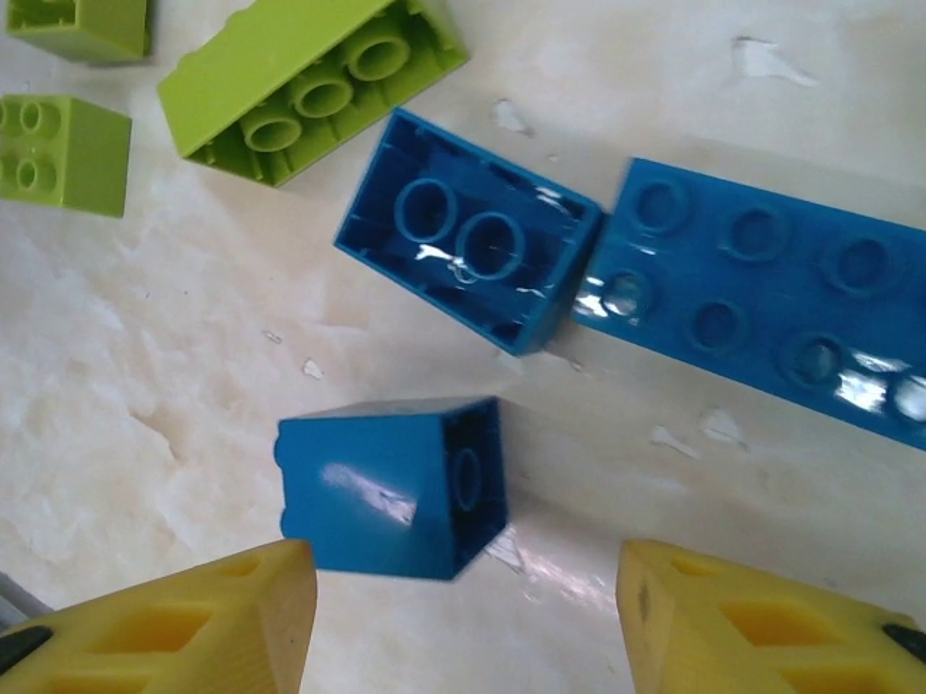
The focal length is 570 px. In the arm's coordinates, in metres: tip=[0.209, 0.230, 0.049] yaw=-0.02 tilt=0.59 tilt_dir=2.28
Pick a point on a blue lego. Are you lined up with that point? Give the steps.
Blue lego: pixel (792, 297)
Going straight down, the gripper lands at: (538, 502)
Offset right in the picture ≈ 0.049 m
Offset up in the picture ≈ 0.045 m
Picture right, in the arm's axes = (cos(yaw), sin(yaw)) = (cos(-0.02), sin(-0.02)) = (1.000, -0.020)
Picture up, in the arm's axes = (-sin(yaw), cos(yaw)) = (0.020, 1.000)
Move = offset right × picture right + offset up × picture up = 0.049 × (1.000, -0.020) + 0.045 × (0.020, 1.000) = (0.050, 0.044) m
Target = tip + move = (0.209, 0.230) + (0.050, 0.044) = (0.259, 0.274) m
Distance to move = √(0.050² + 0.044²) = 0.067 m
Lined up (within 0.02 m)? 0.067 ≥ 0.02, so no
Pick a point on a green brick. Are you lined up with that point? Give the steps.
Green brick: pixel (297, 75)
Going straight down, the gripper lands at: (538, 502)
Offset right in the picture ≈ -0.047 m
Offset up in the picture ≈ 0.096 m
Picture right, in the arm's axes = (cos(yaw), sin(yaw)) = (cos(-0.02), sin(-0.02)) = (1.000, -0.020)
Picture up, in the arm's axes = (-sin(yaw), cos(yaw)) = (0.020, 1.000)
Move = offset right × picture right + offset up × picture up = -0.047 × (1.000, -0.020) + 0.096 × (0.020, 1.000) = (-0.045, 0.097) m
Target = tip + move = (0.209, 0.230) + (-0.045, 0.097) = (0.164, 0.327) m
Distance to move = √((-0.045)² + 0.097²) = 0.107 m
Lined up (within 0.02 m)? 0.107 ≥ 0.02, so no
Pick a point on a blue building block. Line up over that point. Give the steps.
Blue building block: pixel (478, 234)
Going straight down, the gripper lands at: (538, 502)
Offset right in the picture ≈ -0.006 m
Offset up in the picture ≈ 0.059 m
Picture right, in the arm's axes = (cos(yaw), sin(yaw)) = (cos(-0.02), sin(-0.02)) = (1.000, -0.020)
Picture up, in the arm's axes = (-sin(yaw), cos(yaw)) = (0.020, 1.000)
Move = offset right × picture right + offset up × picture up = -0.006 × (1.000, -0.020) + 0.059 × (0.020, 1.000) = (-0.005, 0.059) m
Target = tip + move = (0.209, 0.230) + (-0.005, 0.059) = (0.204, 0.289) m
Distance to move = √((-0.005)² + 0.059²) = 0.059 m
Lined up to begin with (within 0.02 m)? 0.059 ≥ 0.02, so no
